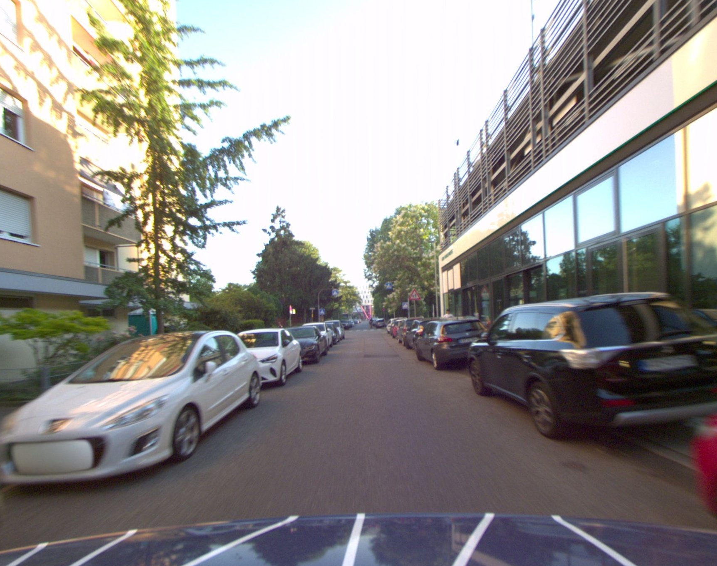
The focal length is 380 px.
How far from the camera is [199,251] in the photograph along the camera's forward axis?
1625 cm

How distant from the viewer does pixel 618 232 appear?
330 inches

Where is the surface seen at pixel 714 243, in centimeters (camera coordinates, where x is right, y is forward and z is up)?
(2603, 2804, 272)

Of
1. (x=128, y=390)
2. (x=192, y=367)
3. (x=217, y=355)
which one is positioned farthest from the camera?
(x=217, y=355)

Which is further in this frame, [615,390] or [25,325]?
[25,325]

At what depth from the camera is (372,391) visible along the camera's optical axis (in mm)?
8498

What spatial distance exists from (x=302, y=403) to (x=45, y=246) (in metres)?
9.66

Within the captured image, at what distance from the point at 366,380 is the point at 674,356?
7445 mm

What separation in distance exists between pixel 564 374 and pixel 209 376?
4.34m

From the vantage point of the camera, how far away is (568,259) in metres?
10.2

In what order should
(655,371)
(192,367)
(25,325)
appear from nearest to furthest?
(655,371) → (192,367) → (25,325)

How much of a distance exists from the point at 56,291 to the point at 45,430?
913 centimetres

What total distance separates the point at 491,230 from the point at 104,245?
17.8 metres

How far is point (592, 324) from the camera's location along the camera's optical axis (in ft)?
13.2

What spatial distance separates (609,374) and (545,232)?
9.08m

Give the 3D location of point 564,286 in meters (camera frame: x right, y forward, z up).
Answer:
(28.10, 51.67, -0.78)

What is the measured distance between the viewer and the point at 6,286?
30.8 ft

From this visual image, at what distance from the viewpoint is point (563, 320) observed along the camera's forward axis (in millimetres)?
4379

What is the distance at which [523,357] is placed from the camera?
4.99 meters

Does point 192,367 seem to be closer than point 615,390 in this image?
No

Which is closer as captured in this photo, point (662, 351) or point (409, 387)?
point (662, 351)

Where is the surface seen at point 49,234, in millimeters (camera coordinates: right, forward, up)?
(-9283, 11746, 1399)

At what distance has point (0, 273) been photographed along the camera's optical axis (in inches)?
396
